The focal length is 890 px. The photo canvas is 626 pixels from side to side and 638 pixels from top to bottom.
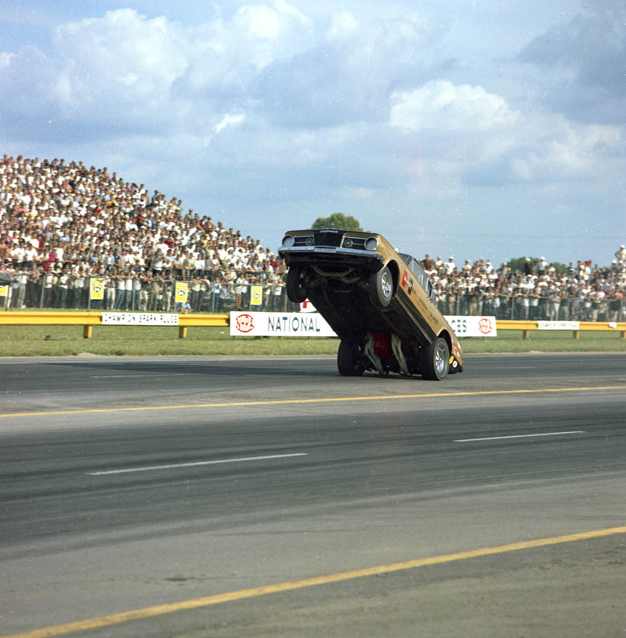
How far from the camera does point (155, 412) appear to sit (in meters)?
11.9

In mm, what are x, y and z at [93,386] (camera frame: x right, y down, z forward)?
(-3666, 1130, 14859)

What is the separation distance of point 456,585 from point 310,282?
36.8 feet

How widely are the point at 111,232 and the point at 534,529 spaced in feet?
94.2

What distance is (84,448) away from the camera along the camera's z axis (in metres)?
8.87

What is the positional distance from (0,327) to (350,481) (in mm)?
23639

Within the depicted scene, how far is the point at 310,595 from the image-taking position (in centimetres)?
461

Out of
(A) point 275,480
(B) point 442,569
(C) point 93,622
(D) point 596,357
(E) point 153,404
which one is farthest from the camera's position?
(D) point 596,357

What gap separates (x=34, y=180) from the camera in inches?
1283

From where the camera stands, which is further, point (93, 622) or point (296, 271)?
point (296, 271)

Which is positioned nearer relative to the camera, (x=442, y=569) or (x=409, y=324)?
(x=442, y=569)

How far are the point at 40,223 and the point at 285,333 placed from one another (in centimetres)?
963

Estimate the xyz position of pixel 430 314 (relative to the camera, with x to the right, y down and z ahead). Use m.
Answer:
(2.26, -0.08, 17.09)

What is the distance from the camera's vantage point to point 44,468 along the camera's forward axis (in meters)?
7.81

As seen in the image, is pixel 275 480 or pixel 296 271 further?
pixel 296 271

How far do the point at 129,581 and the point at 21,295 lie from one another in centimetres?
2757

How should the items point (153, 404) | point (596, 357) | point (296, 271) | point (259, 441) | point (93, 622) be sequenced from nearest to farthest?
1. point (93, 622)
2. point (259, 441)
3. point (153, 404)
4. point (296, 271)
5. point (596, 357)

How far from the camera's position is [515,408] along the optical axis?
45.8 feet

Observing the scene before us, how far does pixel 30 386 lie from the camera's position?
47.3ft

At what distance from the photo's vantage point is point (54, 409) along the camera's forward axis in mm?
11766

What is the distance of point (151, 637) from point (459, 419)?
8.75 m

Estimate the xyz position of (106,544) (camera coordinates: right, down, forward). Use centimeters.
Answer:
(-127, 139, 549)

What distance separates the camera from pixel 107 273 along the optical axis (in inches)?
1261
